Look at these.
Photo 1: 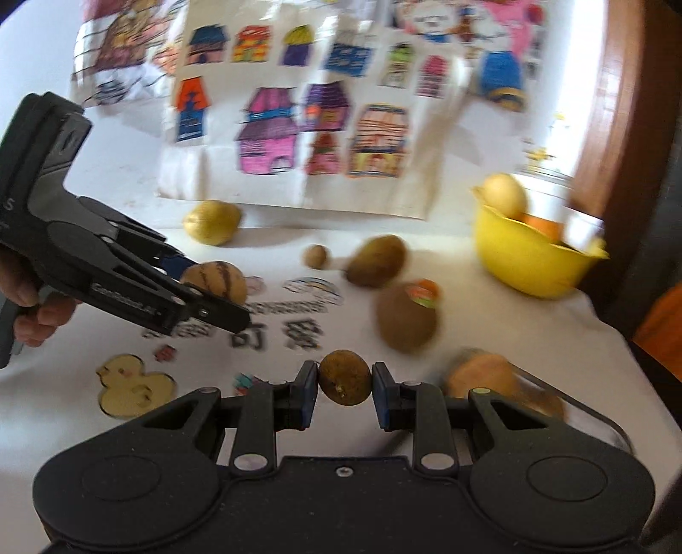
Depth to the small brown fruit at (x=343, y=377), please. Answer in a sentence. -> The small brown fruit at (x=343, y=377) appears at a camera distance of 13.7 centimetres.
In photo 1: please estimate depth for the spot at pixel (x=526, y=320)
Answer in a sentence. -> Seen from the camera, the spot at pixel (x=526, y=320) lies at a depth of 33.5 centimetres.
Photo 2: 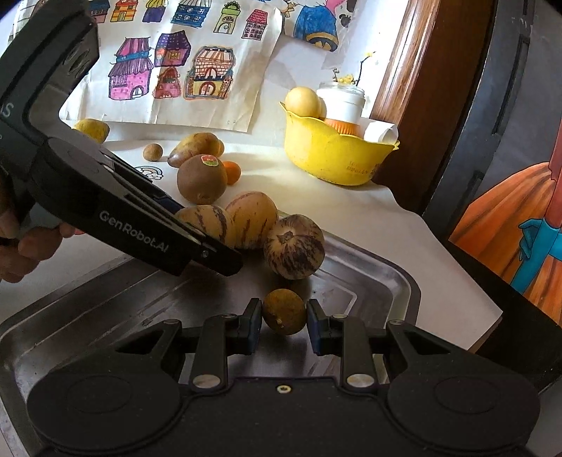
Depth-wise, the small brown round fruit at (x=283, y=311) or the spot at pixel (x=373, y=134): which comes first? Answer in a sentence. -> In the comparison between the small brown round fruit at (x=283, y=311) and the spot at pixel (x=373, y=134), the closer to the camera is the small brown round fruit at (x=283, y=311).
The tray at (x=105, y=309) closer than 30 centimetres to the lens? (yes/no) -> Yes
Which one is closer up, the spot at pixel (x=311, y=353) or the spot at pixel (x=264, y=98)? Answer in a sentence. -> Weighing the spot at pixel (x=311, y=353) against the spot at pixel (x=264, y=98) for camera distance, the nearer is the spot at pixel (x=311, y=353).
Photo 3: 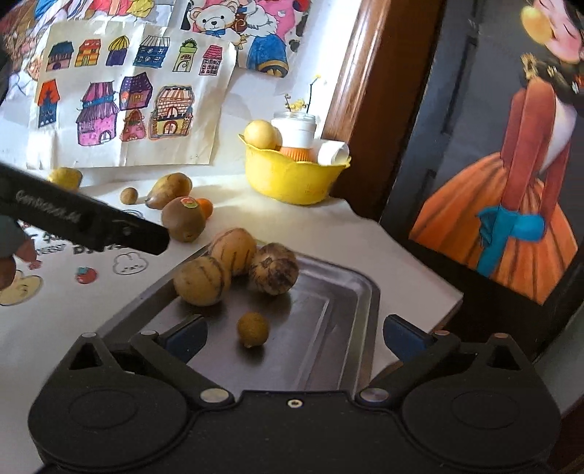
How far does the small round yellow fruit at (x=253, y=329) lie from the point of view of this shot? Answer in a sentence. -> The z-distance from the camera to the small round yellow fruit at (x=253, y=329) is 20.5 centimetres.
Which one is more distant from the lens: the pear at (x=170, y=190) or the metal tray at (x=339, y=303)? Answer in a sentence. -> In terms of distance to the camera, between the pear at (x=170, y=190) and the metal tray at (x=339, y=303) the larger belongs to the pear.
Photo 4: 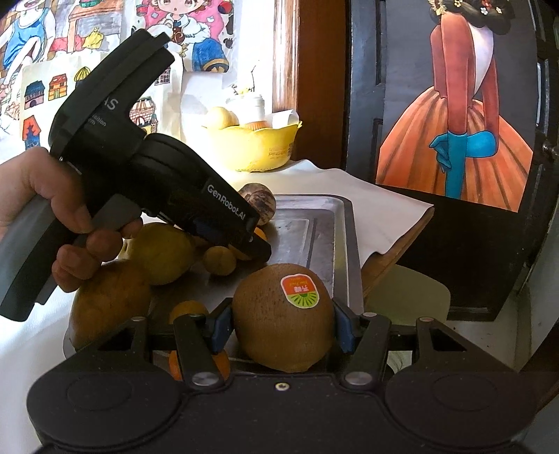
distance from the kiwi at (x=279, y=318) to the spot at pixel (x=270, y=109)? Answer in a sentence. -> The kiwi at (x=279, y=318) and the spot at pixel (x=270, y=109) are 60.3 centimetres apart.
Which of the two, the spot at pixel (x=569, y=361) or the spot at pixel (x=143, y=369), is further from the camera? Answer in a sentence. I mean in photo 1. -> Checking the spot at pixel (x=569, y=361) against the spot at pixel (x=143, y=369), the farther from the camera turns out to be the spot at pixel (x=569, y=361).
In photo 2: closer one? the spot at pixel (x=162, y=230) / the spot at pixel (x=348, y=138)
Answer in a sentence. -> Between the spot at pixel (x=162, y=230) and the spot at pixel (x=348, y=138), the one that comes first in depth is the spot at pixel (x=162, y=230).
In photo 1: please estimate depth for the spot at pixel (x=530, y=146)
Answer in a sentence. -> The depth of the spot at pixel (x=530, y=146) is 38.8 centimetres.
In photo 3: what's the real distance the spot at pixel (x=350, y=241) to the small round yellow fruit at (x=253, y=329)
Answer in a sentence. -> The Euclidean distance from the spot at pixel (x=350, y=241) to the small round yellow fruit at (x=253, y=329) measures 27.3 centimetres.
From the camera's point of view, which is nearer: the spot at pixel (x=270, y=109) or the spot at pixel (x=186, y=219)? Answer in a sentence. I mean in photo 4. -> Checking the spot at pixel (x=270, y=109) against the spot at pixel (x=186, y=219), the one with less depth is the spot at pixel (x=186, y=219).
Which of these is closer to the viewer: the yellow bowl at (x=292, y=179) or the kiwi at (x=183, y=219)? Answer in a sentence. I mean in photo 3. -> Between the yellow bowl at (x=292, y=179) and the kiwi at (x=183, y=219), the lens is nearest to the kiwi.
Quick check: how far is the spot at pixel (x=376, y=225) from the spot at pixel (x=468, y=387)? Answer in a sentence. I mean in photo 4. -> The distance from the spot at pixel (x=376, y=225) to the spot at pixel (x=468, y=387) is 29.6 centimetres.
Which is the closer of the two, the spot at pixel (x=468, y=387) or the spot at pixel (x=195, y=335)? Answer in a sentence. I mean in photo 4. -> Weighing the spot at pixel (x=468, y=387) against the spot at pixel (x=195, y=335) for camera distance, the nearer is the spot at pixel (x=468, y=387).
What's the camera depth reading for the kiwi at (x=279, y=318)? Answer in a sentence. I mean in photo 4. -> The kiwi at (x=279, y=318) appears at a camera distance of 10.7 centimetres.
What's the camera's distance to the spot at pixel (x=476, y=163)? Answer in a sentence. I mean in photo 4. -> The camera depth at the spot at pixel (x=476, y=163) is 64.7 centimetres.
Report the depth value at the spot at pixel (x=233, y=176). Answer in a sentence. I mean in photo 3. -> As far as I can tell, the spot at pixel (x=233, y=176) is 55.5 centimetres from the camera.
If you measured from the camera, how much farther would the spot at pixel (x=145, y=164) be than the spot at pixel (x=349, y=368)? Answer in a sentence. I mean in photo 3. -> The spot at pixel (x=145, y=164) is more remote from the camera than the spot at pixel (x=349, y=368) by 22.9 centimetres.
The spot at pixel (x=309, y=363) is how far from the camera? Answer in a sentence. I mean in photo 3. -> From where the picture was taken, the spot at pixel (x=309, y=363) is about 20.9 centimetres away.
